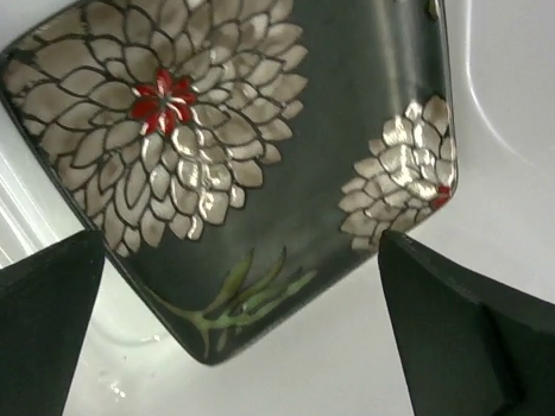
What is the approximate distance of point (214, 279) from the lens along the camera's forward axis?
0.238 m

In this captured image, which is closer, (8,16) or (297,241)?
(8,16)

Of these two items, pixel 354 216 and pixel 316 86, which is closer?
pixel 316 86

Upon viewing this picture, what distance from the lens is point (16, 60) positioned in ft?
0.460

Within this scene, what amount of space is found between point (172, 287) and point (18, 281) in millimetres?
129

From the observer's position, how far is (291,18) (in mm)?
200

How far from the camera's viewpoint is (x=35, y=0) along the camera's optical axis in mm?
157

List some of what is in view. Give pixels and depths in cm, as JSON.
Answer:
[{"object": "black flower plate", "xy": [219, 124], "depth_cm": 20.9}]

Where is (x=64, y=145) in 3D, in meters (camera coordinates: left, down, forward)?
(0.079, -0.023, 0.169)

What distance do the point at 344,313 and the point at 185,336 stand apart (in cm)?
10.9

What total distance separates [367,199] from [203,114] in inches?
4.50

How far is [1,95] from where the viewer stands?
0.142 meters

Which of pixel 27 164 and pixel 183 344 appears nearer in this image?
pixel 27 164

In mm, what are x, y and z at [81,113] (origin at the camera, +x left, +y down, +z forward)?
(73, -35, 169)

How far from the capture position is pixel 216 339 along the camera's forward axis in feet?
0.817

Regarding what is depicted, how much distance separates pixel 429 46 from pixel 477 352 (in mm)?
191

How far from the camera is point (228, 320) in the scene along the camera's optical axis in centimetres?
25.0

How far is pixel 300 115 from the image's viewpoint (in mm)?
228
